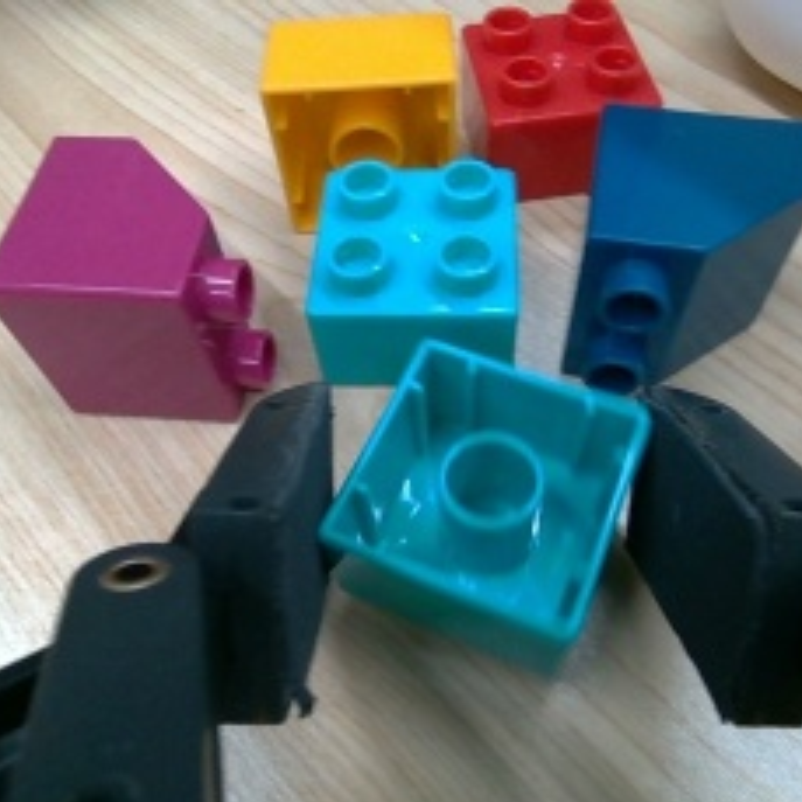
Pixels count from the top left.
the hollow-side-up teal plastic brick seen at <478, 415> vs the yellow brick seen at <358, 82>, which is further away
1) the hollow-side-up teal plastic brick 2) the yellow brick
2)
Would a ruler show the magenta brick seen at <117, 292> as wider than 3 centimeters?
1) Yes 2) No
1)
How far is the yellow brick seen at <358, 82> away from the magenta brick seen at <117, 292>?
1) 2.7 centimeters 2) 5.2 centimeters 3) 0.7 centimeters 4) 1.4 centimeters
2)
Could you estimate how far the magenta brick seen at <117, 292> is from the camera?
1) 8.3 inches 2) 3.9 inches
2)
